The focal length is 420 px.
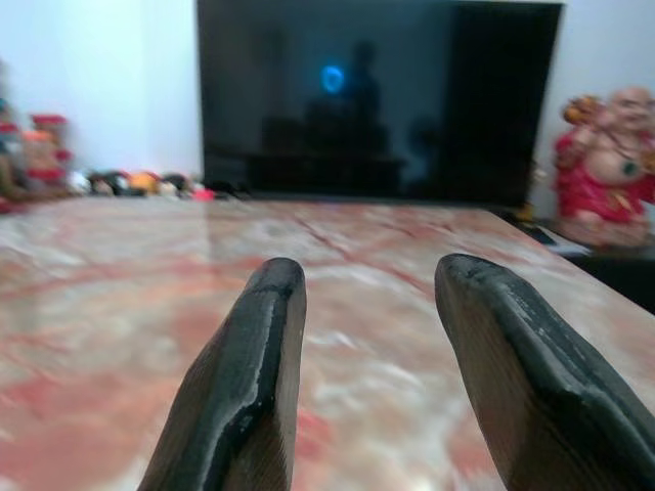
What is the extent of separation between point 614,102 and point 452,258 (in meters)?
1.479

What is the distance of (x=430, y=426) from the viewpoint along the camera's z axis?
0.830 feet

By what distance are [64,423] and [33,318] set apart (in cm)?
16.2

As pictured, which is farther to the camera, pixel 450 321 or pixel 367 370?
pixel 367 370

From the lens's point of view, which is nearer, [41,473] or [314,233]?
[41,473]

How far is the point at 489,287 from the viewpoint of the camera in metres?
0.076

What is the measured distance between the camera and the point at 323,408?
0.265 metres

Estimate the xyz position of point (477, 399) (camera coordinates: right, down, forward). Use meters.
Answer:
(0.031, 0.032, 0.081)

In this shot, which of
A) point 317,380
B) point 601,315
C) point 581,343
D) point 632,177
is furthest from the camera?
point 632,177

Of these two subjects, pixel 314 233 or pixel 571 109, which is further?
pixel 571 109

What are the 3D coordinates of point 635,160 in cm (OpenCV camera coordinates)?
(92.8, -22.7, 121.1)

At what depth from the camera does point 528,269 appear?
52.5cm

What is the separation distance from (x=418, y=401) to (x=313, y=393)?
71mm

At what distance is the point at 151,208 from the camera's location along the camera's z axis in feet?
2.759

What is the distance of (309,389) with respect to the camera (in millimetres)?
283

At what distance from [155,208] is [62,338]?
21.19 inches

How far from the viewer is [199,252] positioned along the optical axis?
544 millimetres

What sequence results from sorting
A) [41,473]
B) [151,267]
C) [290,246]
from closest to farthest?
[41,473], [151,267], [290,246]

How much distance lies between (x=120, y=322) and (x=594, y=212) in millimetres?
1338

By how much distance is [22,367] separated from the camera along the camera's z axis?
0.299 meters

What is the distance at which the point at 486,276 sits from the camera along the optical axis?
0.080 metres

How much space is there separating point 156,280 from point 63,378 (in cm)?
17.4

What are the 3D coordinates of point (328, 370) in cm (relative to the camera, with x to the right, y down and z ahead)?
(0.3, 9.9, 30.4)
